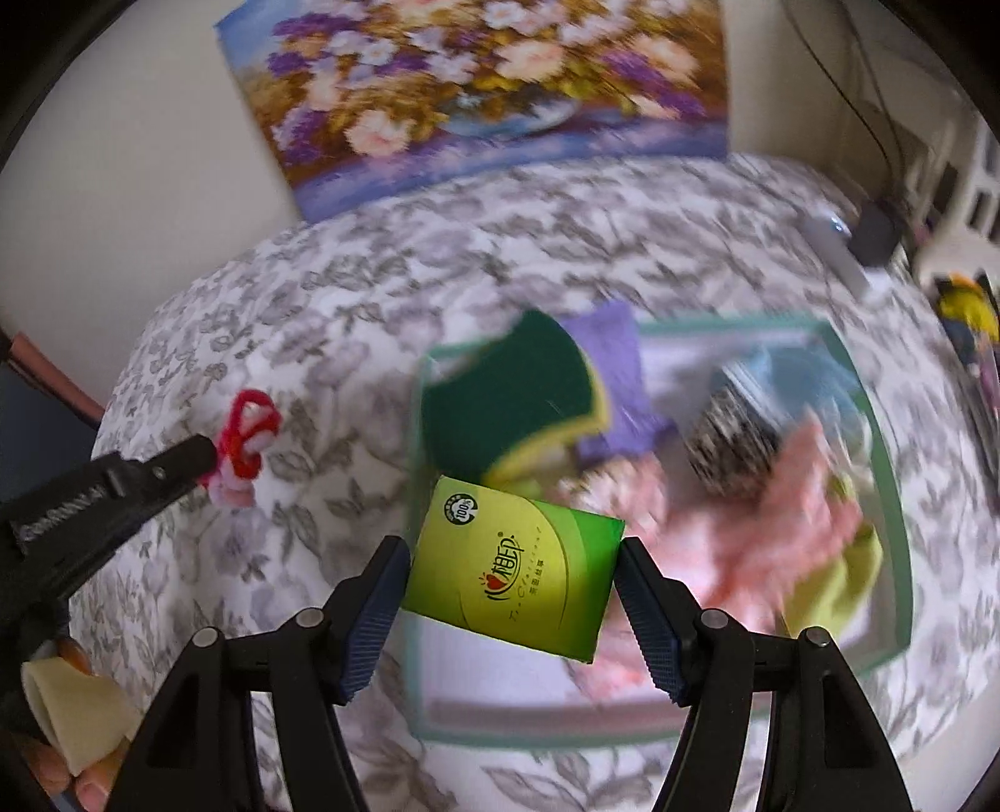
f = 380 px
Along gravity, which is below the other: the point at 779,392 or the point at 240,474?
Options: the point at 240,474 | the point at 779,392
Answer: the point at 779,392
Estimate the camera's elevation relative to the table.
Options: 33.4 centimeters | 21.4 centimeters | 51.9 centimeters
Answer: 21.4 centimeters
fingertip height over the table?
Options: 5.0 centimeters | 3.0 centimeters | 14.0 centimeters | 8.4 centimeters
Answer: 8.4 centimeters
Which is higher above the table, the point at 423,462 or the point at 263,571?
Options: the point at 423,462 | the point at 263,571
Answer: the point at 423,462
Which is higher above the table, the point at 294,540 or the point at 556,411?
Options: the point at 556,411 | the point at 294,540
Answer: the point at 556,411
